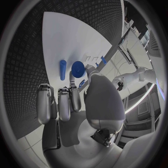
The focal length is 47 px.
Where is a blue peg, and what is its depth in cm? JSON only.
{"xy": [63, 69], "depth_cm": 9.5}
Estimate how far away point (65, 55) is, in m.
0.092
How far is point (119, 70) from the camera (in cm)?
130.0
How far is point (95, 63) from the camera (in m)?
0.275
